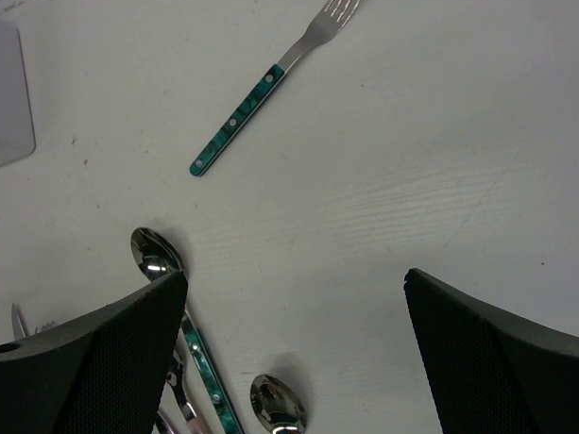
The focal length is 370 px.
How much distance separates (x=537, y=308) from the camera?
244 millimetres

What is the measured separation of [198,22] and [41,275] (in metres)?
0.293

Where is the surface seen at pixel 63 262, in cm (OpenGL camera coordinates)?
(-22.4, -4.5, -37.0)

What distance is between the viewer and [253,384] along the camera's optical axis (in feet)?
0.903

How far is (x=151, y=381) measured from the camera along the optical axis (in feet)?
0.371

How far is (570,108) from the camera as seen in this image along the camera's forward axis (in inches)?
9.67

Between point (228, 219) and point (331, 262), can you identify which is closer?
point (331, 262)

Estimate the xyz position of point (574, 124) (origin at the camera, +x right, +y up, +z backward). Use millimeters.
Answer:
(193, 63, -244)

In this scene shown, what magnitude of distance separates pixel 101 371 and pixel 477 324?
90 mm

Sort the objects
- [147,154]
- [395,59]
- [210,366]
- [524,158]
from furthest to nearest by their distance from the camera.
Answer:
[147,154] > [210,366] > [395,59] > [524,158]

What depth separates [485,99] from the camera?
26.2 cm

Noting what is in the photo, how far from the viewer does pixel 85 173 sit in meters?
0.368

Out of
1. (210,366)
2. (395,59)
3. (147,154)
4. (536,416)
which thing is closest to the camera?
(536,416)

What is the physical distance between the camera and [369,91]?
28.8 centimetres

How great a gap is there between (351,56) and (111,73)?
0.764 ft

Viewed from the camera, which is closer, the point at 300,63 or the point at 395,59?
the point at 395,59

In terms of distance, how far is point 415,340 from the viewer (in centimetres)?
26.7

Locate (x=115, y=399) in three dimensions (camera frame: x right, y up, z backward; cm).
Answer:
(-4.3, -4.6, -9.2)

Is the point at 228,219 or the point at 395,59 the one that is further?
the point at 228,219

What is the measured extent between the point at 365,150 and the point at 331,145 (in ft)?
0.089

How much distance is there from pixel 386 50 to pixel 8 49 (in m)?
0.378

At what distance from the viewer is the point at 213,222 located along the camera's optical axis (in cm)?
32.2

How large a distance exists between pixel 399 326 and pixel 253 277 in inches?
4.76
